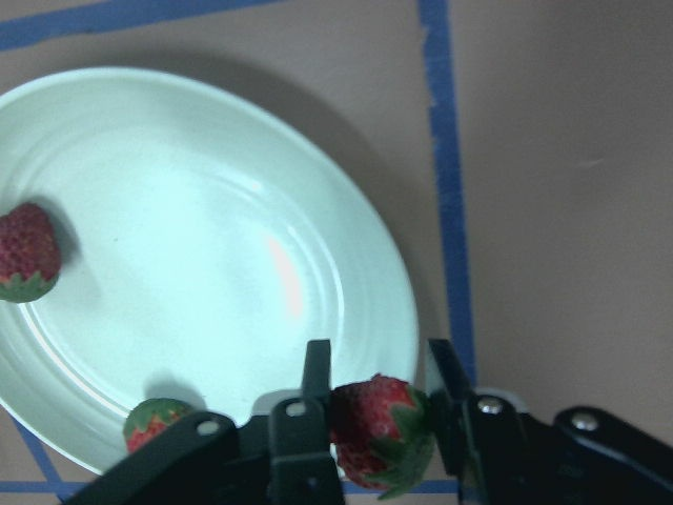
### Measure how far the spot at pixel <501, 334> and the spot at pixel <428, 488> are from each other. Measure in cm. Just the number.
9.8

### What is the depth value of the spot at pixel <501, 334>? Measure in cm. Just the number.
20.6

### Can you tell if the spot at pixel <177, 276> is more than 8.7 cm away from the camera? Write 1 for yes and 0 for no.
1

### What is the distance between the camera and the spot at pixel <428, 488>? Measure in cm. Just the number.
24.9

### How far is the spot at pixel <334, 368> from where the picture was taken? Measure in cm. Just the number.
21.2

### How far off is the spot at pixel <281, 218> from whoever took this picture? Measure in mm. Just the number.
187

